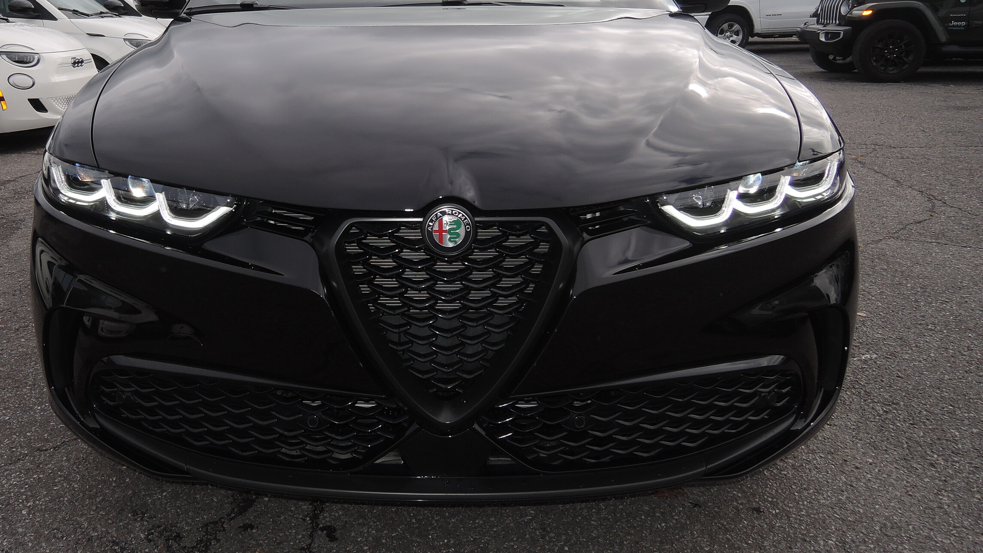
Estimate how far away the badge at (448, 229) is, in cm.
136.3
